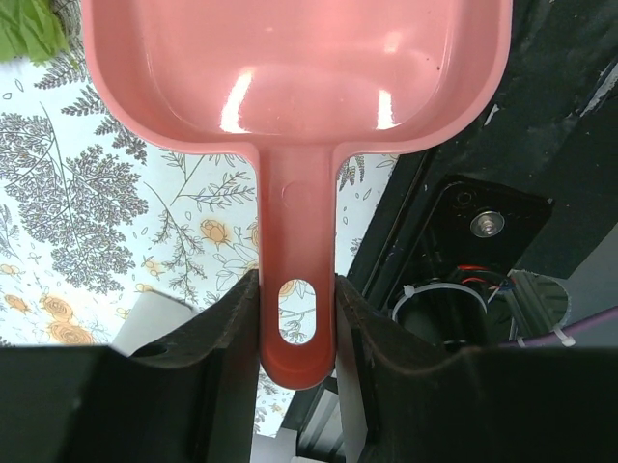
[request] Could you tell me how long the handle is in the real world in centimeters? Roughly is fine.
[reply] 8 cm.
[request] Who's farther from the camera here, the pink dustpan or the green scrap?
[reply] The green scrap is further away.
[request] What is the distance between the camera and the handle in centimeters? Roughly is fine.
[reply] About 12 cm from the camera.
